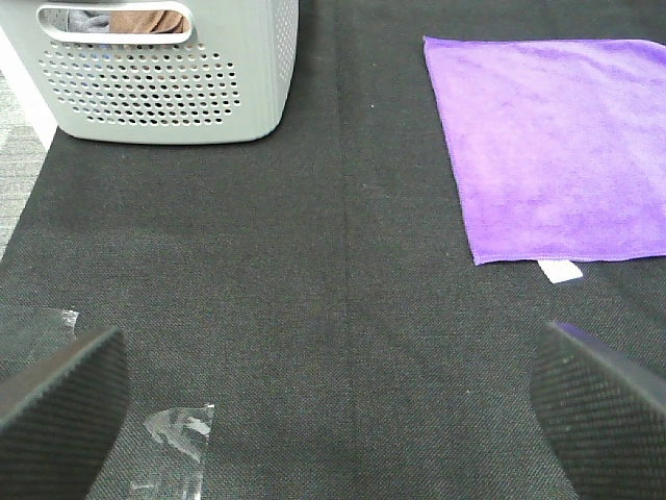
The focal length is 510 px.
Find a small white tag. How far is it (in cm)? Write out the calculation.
Location: (560, 271)
Edge pixels: (543, 271), (580, 271)
Size in the image = 580 − 543 = 37 px
Real size ≈ 2.9 cm
Distance = focal length × real size / size in the image = 510 × 2.9 / 37 = 40.0 cm
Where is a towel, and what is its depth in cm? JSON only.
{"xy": [554, 124], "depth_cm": 53.5}
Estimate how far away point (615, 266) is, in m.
0.432
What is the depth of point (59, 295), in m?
0.397
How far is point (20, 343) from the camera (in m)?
0.373
